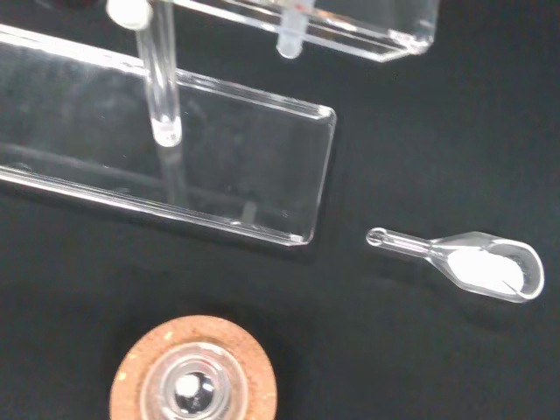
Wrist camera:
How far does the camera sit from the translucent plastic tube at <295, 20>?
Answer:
16.5 centimeters.
